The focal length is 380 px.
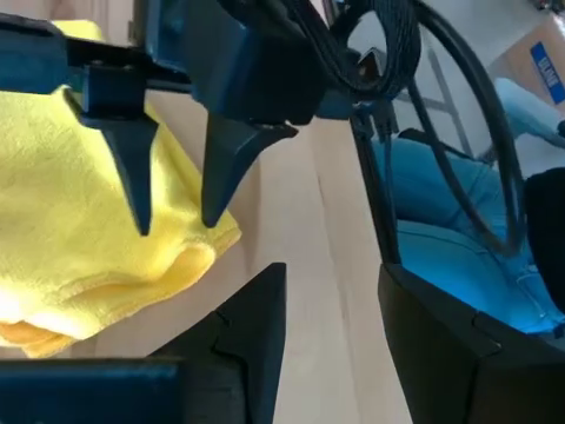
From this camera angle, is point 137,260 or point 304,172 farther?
point 304,172

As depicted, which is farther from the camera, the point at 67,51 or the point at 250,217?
the point at 250,217

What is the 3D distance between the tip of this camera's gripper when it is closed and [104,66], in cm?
12.4

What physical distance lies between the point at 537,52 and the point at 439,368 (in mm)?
3187

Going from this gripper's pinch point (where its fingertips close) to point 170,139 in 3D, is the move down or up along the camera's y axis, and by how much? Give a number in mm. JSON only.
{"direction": "up", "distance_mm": 68}

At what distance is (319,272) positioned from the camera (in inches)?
11.47

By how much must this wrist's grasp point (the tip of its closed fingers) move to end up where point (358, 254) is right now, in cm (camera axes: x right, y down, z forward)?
(4.7, 1.6, 20.6)

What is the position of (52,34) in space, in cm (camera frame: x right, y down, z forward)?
(-8.7, -6.7, 14.9)

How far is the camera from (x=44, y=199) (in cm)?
22.6

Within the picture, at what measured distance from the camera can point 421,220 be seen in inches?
29.52

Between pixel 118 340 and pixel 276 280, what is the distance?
16.4 centimetres

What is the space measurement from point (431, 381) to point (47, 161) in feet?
0.796

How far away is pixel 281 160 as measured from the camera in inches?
12.56

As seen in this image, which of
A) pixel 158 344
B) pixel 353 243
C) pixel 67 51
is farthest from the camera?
pixel 353 243

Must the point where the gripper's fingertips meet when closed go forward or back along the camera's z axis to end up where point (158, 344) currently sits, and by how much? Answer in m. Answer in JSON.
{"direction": "forward", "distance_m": 0.116}

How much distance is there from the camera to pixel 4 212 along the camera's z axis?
0.700 ft

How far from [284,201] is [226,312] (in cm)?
23.1

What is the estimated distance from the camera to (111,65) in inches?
6.13

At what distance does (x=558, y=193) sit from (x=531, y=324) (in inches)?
9.49

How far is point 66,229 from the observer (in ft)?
0.734

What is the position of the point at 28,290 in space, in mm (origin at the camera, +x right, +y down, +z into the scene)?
(-126, 39, 195)

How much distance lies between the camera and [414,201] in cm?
73.6

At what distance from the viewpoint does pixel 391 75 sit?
0.450ft

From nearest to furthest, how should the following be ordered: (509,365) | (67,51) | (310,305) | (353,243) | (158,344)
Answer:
1. (509,365)
2. (67,51)
3. (158,344)
4. (310,305)
5. (353,243)

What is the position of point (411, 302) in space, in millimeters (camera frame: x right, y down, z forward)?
(28, 20, 81)

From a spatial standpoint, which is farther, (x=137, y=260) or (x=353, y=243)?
(x=353, y=243)

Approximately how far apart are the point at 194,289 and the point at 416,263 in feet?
1.559
